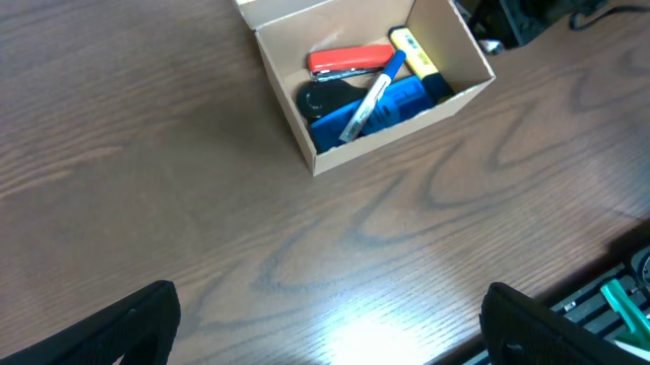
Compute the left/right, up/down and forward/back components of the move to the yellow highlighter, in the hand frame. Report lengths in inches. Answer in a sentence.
Using the gripper's own axes, the move from the fingertips to the yellow highlighter is 5 inches to the right, 0 inches up and 13 inches forward.

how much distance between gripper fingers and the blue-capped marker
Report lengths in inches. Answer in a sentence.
Right now, the blue-capped marker is 12 inches from the gripper tips.

